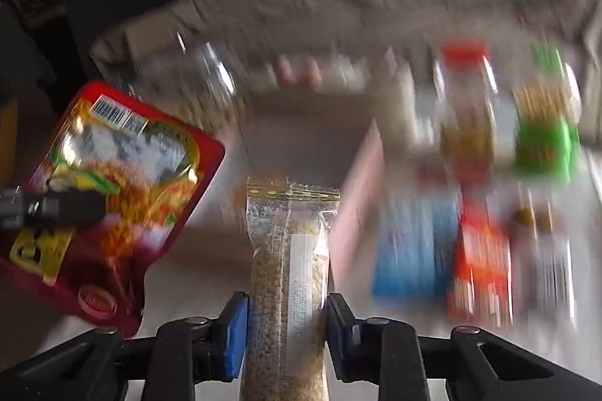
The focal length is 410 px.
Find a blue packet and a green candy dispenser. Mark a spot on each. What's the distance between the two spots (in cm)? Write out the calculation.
Blue packet: pixel (412, 246), depth ≈ 38.2 cm
Green candy dispenser: pixel (547, 119), depth ≈ 42.2 cm
Offset in the image plane ≈ 24.5 cm
Depth offset = 42.2 - 38.2 = 4.0 cm
Straight-line distance = √(offset in the image plane² + depth offset²) = √(24.5² + 4.0²) = 24.8 cm
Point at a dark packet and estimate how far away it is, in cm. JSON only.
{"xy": [547, 262], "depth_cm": 34.0}
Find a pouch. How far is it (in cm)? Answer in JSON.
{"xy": [113, 201], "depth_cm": 22.1}
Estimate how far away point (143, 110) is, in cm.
23.0
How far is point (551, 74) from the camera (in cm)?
39.5
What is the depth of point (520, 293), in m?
0.323
